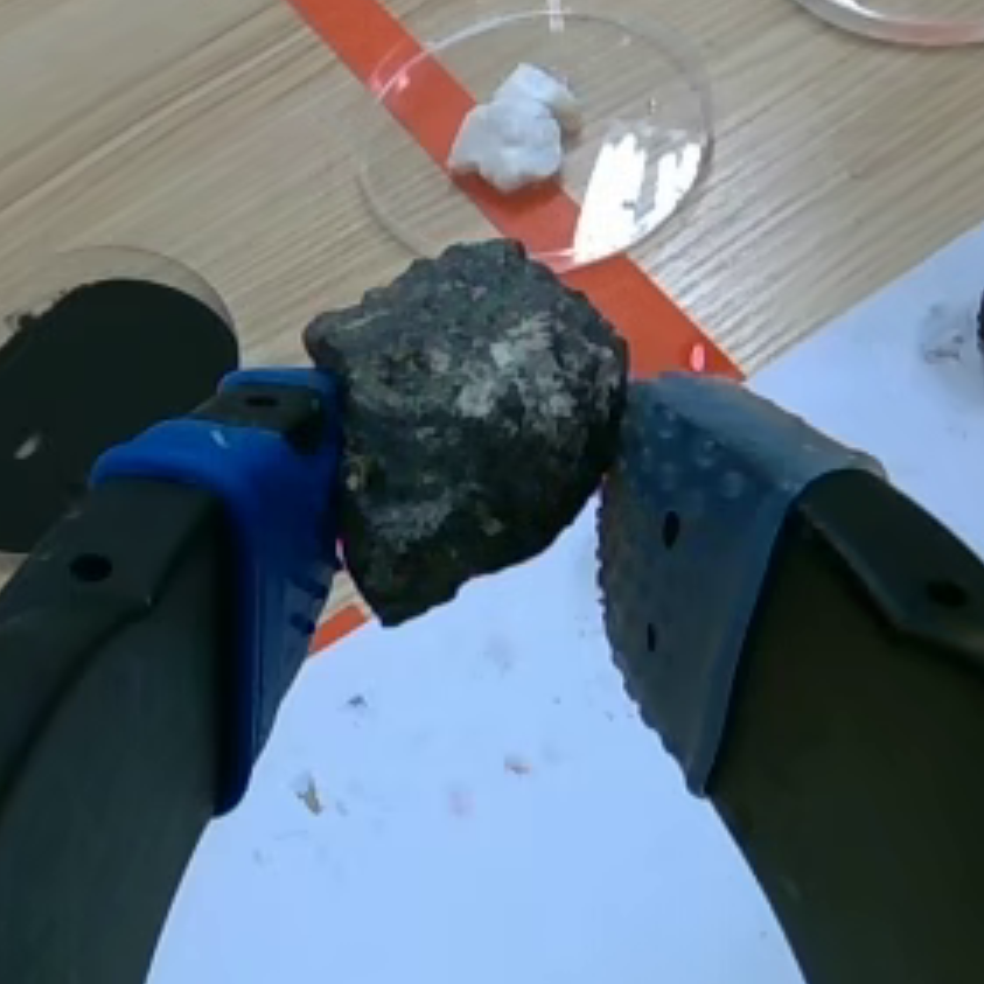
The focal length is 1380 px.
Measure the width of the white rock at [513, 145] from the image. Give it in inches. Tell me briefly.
It measures about 1.1 inches.
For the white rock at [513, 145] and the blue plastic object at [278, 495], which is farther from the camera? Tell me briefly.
I think the white rock.
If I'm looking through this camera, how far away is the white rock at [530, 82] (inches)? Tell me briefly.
Looks like 14.1 inches.
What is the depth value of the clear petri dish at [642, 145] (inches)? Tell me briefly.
14.0 inches.
